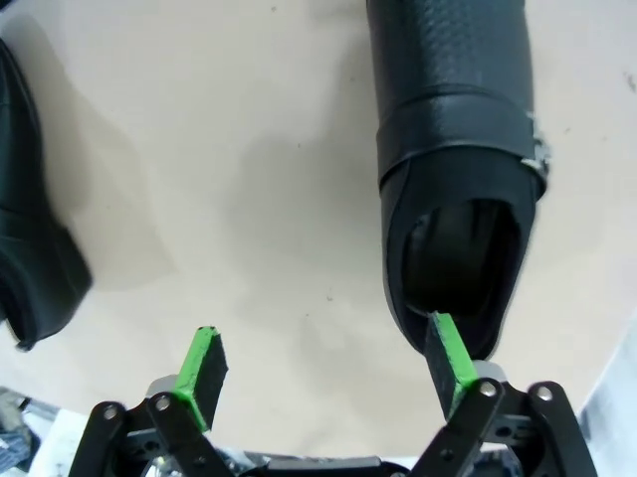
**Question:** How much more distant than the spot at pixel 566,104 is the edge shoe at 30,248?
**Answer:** ~4.8 centimetres

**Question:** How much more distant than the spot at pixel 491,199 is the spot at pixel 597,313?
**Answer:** ~14.1 centimetres

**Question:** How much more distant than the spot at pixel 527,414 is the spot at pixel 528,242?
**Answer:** ~5.6 centimetres

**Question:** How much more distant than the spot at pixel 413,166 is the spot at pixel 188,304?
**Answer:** ~17.5 centimetres

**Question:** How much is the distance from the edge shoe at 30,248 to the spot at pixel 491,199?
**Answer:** ~31.1 centimetres

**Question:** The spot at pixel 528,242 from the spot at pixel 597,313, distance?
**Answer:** ~21.2 centimetres

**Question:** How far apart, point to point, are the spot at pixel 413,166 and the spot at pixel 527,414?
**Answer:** ~9.2 centimetres

